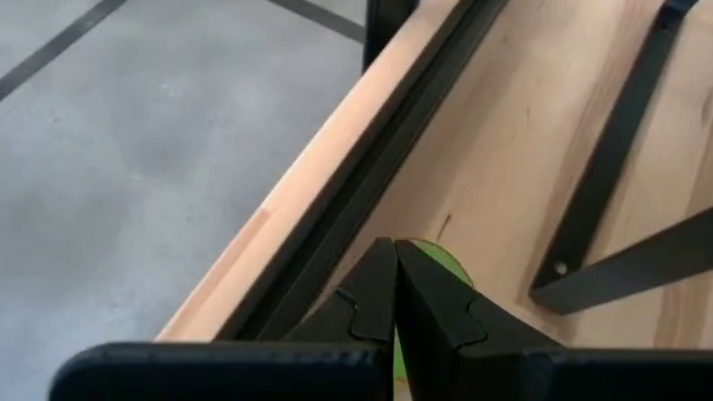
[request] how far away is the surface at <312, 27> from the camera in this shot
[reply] roughly 1364 mm
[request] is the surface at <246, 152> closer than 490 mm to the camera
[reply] no
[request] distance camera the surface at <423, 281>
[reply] roughly 80 mm
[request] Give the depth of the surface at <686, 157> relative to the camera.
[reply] roughly 201 mm
